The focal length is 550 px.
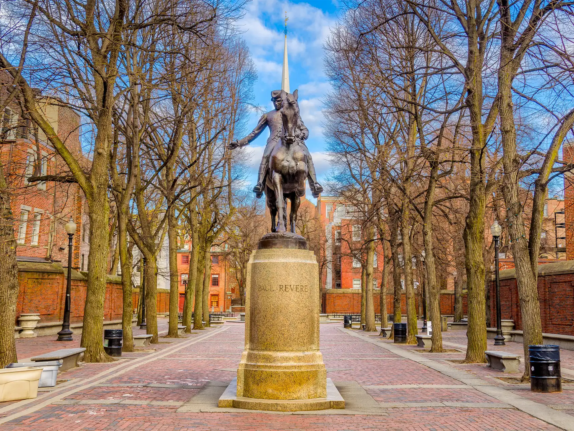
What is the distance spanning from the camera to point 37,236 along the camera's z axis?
36000 millimetres

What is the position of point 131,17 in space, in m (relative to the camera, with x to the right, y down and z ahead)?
(-4.59, -5.86, 16.06)

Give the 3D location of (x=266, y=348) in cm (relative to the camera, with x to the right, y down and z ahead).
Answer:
(-32, 213, 873)

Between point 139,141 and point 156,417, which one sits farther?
point 139,141

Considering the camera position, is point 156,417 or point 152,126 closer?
point 156,417

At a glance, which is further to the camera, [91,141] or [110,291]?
[110,291]

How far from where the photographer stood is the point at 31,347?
62.7 feet

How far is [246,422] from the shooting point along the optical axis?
7.38 metres

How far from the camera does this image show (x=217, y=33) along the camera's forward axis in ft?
76.9

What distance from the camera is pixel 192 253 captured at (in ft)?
91.5

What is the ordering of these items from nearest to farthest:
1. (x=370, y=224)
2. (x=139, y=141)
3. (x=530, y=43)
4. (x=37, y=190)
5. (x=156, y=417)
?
(x=156, y=417)
(x=530, y=43)
(x=37, y=190)
(x=139, y=141)
(x=370, y=224)

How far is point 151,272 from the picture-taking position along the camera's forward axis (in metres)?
20.5

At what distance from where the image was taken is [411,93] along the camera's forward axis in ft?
61.5

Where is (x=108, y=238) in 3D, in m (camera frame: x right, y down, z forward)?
(-5.03, 0.64, 15.30)

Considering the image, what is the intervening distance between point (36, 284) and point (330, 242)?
48472 mm

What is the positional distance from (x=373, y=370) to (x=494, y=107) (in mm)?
7473

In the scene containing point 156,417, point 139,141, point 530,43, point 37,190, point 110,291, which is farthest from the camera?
point 110,291

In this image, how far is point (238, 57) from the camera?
29956 millimetres

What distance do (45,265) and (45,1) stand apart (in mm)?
17946

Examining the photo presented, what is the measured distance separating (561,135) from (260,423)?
28.5 feet

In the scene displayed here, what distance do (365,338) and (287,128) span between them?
775 inches

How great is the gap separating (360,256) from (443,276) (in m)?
15.7

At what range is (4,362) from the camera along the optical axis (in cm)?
1042
